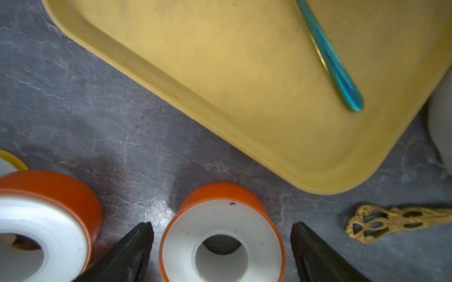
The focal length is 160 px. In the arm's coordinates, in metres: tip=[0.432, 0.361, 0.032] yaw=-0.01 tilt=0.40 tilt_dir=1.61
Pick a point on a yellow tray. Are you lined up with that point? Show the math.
Yellow tray: pixel (244, 97)
Where the gripper would land: (222, 230)
Offset right in the picture ≈ 0.013 m
Offset up in the picture ≈ 0.076 m
Picture right, in the arm's axes = (cos(yaw), sin(yaw)) = (cos(-0.01), sin(-0.01)) = (1.000, -0.010)
Picture up, in the arm's axes = (-sin(yaw), cos(yaw)) = (0.010, 1.000)
Move = offset right × picture right + offset up × picture up = 0.013 × (1.000, -0.010) + 0.076 × (0.010, 1.000) = (0.014, 0.076) m
Goal = tip + move = (0.432, 0.361) + (0.014, 0.076) = (0.446, 0.437) m
Length of the move = √(0.014² + 0.076²) = 0.077 m
Lined up (within 0.02 m)? 0.077 ≥ 0.02, so no
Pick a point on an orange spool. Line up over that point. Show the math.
Orange spool: pixel (219, 212)
Where the gripper would land: (222, 230)
Offset right in the picture ≈ -0.001 m
Offset up in the picture ≈ 0.013 m
Picture right, in the arm's axes = (cos(yaw), sin(yaw)) = (cos(-0.01), sin(-0.01)) = (1.000, -0.010)
Picture up, in the arm's axes = (-sin(yaw), cos(yaw)) = (0.010, 1.000)
Move = offset right × picture right + offset up × picture up = -0.001 × (1.000, -0.010) + 0.013 × (0.010, 1.000) = (-0.001, 0.013) m
Goal = tip + move = (0.432, 0.361) + (-0.001, 0.013) = (0.431, 0.374) m
Length of the move = √((-0.001)² + 0.013²) = 0.013 m
Lined up to begin with (within 0.02 m)? 0.013 < 0.02, so yes
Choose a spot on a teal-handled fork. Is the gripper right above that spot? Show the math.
Teal-handled fork: pixel (335, 60)
Where the gripper would land: (222, 230)
Offset right in the picture ≈ 0.067 m
Offset up in the picture ≈ 0.096 m
Picture right, in the arm's axes = (cos(yaw), sin(yaw)) = (cos(-0.01), sin(-0.01)) = (1.000, -0.010)
Picture up, in the arm's axes = (-sin(yaw), cos(yaw)) = (0.010, 1.000)
Move = offset right × picture right + offset up × picture up = 0.067 × (1.000, -0.010) + 0.096 × (0.010, 1.000) = (0.068, 0.095) m
Goal = tip + move = (0.432, 0.361) + (0.068, 0.095) = (0.500, 0.456) m
Length of the move = √(0.068² + 0.095²) = 0.117 m
Lined up (within 0.02 m)? 0.117 ≥ 0.02, so no
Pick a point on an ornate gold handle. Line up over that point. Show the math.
Ornate gold handle: pixel (391, 219)
Where the gripper would land: (222, 230)
Offset right in the picture ≈ 0.114 m
Offset up in the picture ≈ 0.001 m
Picture right, in the arm's axes = (cos(yaw), sin(yaw)) = (cos(-0.01), sin(-0.01)) = (1.000, -0.010)
Picture up, in the arm's axes = (-sin(yaw), cos(yaw)) = (0.010, 1.000)
Move = offset right × picture right + offset up × picture up = 0.114 × (1.000, -0.010) + 0.001 × (0.010, 1.000) = (0.114, 0.000) m
Goal = tip + move = (0.432, 0.361) + (0.114, 0.000) = (0.546, 0.361) m
Length of the move = √(0.114² + 0.000²) = 0.114 m
Lined up to begin with (within 0.02 m)? 0.114 ≥ 0.02, so no
